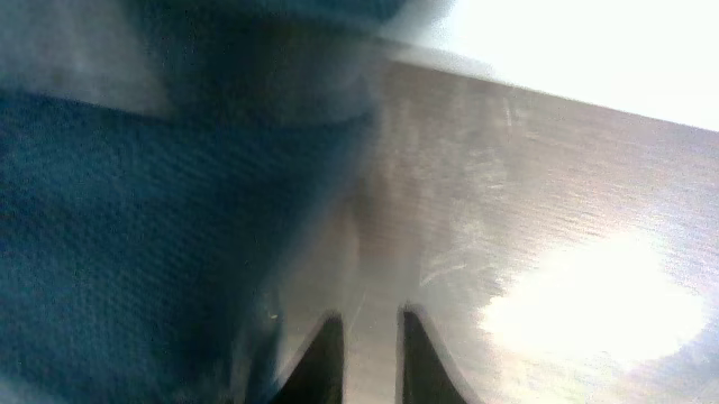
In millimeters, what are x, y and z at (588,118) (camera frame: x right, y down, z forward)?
(55, -20, 86)

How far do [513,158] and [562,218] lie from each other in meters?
0.02

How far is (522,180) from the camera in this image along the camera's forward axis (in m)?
0.10

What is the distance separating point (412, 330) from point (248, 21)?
0.08m

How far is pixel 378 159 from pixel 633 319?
89 millimetres

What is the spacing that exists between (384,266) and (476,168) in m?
0.04

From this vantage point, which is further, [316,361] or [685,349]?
[685,349]

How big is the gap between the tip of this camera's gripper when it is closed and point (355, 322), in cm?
3.4

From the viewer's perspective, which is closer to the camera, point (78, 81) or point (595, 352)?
point (78, 81)

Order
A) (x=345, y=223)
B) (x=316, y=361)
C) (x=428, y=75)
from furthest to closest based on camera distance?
(x=345, y=223), (x=428, y=75), (x=316, y=361)

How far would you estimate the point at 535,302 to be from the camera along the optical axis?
11.0 centimetres

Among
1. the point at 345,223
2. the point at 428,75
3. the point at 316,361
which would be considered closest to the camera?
the point at 316,361

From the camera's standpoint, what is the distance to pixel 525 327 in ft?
0.38

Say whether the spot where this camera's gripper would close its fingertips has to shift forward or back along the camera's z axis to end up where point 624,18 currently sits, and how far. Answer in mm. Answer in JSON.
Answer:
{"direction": "back", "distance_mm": 18}

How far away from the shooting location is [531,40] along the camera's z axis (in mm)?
82

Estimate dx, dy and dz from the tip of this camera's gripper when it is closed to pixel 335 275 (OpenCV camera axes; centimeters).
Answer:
(-0.7, -1.0, 2.6)

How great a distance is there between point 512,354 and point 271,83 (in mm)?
113

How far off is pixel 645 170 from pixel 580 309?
0.04 meters

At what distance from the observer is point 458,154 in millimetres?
96

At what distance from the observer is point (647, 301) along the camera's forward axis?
0.337 feet

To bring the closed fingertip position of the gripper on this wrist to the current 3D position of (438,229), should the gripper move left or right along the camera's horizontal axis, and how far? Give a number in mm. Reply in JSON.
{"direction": "right", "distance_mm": 24}

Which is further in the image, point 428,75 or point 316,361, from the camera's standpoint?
point 428,75

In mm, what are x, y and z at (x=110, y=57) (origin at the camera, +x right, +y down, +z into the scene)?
(-63, -36, 92)

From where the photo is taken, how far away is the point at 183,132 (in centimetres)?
9.4

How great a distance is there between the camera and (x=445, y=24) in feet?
0.27

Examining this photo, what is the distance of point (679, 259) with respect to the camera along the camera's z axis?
0.10 metres

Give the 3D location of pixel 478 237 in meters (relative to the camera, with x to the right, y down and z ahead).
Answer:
(0.035, 0.011, 0.105)
